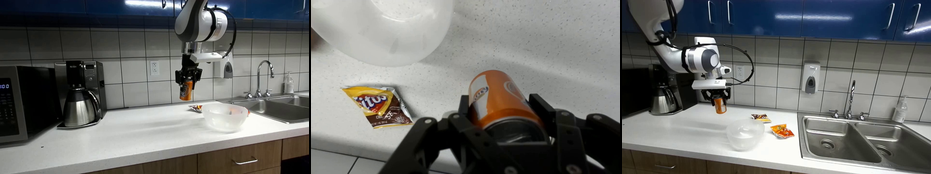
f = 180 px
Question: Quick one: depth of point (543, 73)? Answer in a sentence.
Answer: The camera is 0.357 m from point (543, 73).

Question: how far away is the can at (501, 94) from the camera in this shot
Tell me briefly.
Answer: About 0.146 m.

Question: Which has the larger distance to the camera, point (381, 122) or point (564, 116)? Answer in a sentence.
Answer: Point (381, 122) lies farther out.

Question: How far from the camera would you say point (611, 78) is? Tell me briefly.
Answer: About 0.355 m from the camera.

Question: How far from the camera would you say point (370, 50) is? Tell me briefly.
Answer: Depth: 0.274 m.

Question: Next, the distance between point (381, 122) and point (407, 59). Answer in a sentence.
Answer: It's about 0.235 m.

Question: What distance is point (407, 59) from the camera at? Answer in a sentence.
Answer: Its depth is about 0.258 m.

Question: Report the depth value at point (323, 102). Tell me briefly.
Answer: 0.426 m.

